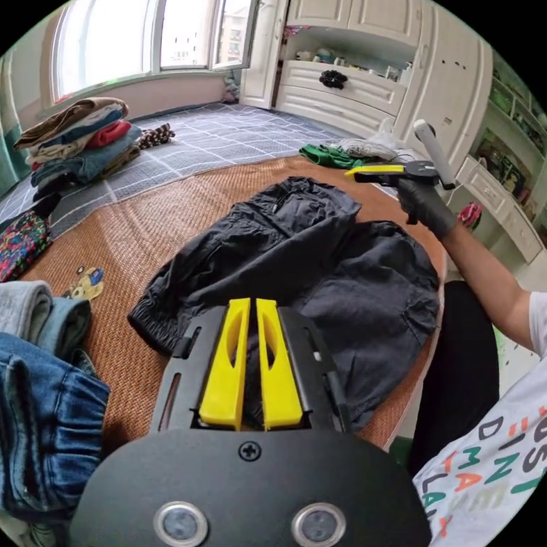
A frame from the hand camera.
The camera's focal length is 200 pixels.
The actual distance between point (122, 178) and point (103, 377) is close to 26 inches.
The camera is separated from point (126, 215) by 15 inches.
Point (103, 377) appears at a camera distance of 7 inches.
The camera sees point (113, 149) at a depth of 20 inches.
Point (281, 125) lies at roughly 56 inches from the camera.
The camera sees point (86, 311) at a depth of 9 inches.
